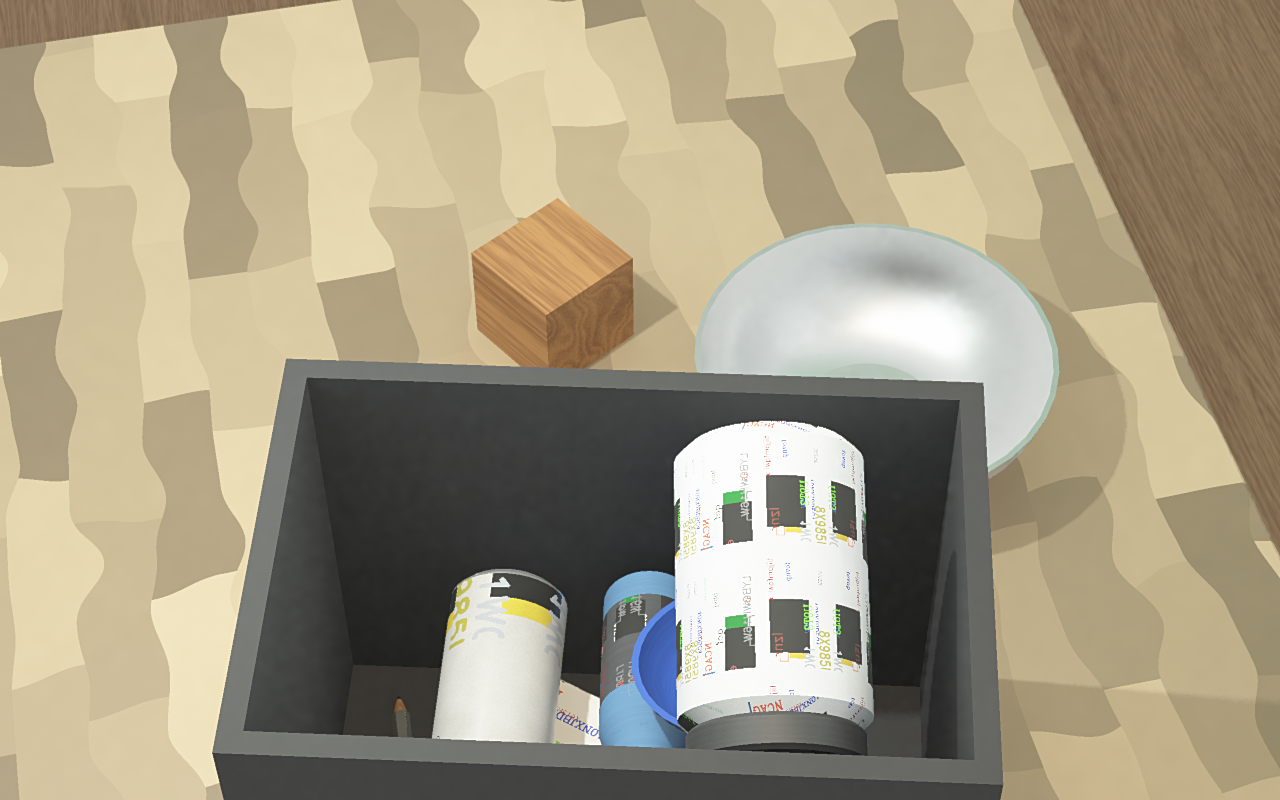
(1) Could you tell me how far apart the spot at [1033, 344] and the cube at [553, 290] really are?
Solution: 25 cm
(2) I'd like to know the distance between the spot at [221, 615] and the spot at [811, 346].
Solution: 35 cm
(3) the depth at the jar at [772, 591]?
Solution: 99 cm
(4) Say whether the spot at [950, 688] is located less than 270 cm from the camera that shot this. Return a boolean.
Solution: true
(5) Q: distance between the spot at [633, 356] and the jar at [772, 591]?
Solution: 41 cm
